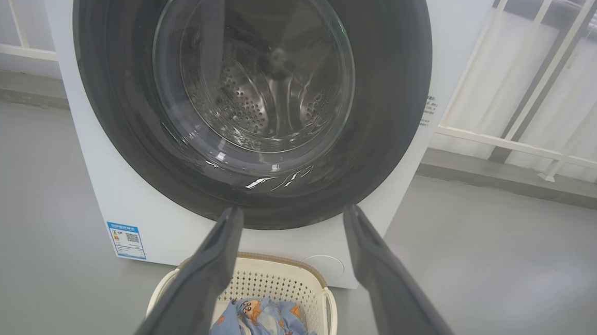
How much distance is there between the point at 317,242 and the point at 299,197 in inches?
6.23

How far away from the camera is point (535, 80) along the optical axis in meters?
1.120

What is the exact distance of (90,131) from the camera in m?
0.414

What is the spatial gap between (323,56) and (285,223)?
0.279m

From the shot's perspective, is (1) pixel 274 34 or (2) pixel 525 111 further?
(2) pixel 525 111

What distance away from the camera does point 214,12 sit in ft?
1.147

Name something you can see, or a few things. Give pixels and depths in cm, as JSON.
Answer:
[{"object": "steel drum", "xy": [259, 95], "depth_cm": 42.7}]

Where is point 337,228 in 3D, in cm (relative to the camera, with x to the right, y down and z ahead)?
(7.8, 12.4, 52.0)

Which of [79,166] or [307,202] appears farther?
[79,166]

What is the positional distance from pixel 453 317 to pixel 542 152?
1.099m

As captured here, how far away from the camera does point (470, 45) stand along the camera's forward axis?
1.098 feet

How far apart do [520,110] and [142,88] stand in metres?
1.541

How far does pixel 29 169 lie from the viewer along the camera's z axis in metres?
0.808

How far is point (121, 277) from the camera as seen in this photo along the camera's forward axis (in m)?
0.568

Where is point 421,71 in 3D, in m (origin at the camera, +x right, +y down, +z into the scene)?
(0.150, -0.118, 0.312)

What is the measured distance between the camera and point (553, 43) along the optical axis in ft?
3.365

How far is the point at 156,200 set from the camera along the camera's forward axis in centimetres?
48.9

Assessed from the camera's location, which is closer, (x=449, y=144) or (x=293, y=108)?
(x=293, y=108)
